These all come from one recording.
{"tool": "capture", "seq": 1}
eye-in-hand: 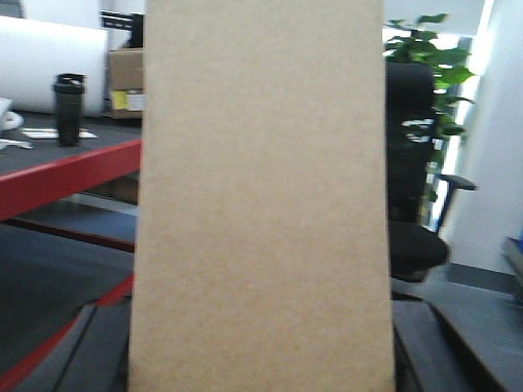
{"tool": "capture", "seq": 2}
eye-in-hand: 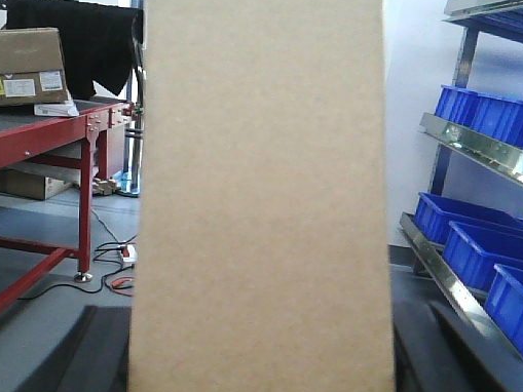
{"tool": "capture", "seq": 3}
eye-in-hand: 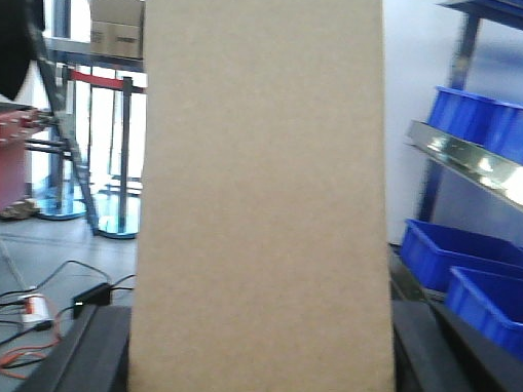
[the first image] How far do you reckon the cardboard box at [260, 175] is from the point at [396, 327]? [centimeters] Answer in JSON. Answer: {"value_cm": 4}
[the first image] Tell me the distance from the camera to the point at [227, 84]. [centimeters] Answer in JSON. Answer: {"value_cm": 9}
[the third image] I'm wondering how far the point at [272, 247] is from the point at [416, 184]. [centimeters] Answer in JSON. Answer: {"value_cm": 219}
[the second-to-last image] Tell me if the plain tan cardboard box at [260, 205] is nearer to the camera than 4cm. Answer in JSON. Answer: {"value": false}
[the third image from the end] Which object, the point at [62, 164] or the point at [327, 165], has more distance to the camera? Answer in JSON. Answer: {"value": "point at [62, 164]"}
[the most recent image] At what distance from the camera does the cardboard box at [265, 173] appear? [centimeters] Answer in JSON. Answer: {"value_cm": 9}
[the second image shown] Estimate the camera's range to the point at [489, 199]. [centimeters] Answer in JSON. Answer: {"value_cm": 273}
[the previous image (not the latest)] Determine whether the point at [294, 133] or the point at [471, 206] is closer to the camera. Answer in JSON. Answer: {"value": "point at [294, 133]"}
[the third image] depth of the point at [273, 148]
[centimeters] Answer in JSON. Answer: {"value_cm": 9}
